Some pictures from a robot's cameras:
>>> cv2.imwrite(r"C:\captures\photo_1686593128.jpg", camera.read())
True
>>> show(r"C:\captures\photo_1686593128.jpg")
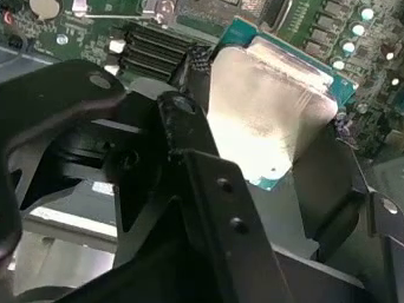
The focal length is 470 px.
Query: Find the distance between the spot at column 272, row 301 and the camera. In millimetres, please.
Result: 67 millimetres
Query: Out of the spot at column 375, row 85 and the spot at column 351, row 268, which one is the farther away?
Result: the spot at column 375, row 85
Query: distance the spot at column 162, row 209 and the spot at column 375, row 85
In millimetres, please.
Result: 289 millimetres
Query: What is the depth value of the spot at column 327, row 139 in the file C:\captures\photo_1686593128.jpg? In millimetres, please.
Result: 141 millimetres
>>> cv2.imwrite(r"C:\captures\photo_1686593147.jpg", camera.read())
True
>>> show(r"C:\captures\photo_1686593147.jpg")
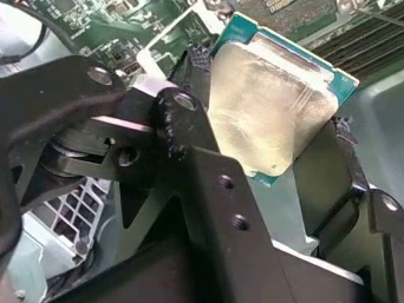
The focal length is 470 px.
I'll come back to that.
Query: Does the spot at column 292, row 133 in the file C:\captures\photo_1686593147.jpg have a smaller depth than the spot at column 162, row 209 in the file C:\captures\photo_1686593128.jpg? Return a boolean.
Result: false
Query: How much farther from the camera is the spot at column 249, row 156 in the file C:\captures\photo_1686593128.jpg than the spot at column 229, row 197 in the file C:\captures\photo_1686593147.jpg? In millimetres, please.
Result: 65 millimetres
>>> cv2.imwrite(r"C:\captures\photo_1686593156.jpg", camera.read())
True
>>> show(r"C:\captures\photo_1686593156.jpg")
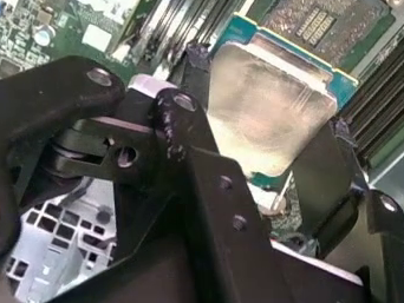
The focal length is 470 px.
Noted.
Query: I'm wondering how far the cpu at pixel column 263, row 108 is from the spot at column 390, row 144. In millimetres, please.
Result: 164 millimetres
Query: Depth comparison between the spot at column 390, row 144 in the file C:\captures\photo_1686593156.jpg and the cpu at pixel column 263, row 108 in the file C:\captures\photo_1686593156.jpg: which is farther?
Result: the spot at column 390, row 144 in the file C:\captures\photo_1686593156.jpg
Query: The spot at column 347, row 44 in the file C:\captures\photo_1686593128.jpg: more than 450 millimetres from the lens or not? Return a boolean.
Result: false
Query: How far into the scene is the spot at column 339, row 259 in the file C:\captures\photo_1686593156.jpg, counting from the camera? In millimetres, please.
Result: 110 millimetres
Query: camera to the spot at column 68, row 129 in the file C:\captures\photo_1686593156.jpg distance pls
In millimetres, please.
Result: 99 millimetres
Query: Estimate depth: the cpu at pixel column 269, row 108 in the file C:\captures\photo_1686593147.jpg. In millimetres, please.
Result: 145 millimetres
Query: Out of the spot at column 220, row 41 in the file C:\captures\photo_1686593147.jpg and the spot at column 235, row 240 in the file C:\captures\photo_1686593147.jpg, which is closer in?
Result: the spot at column 235, row 240 in the file C:\captures\photo_1686593147.jpg
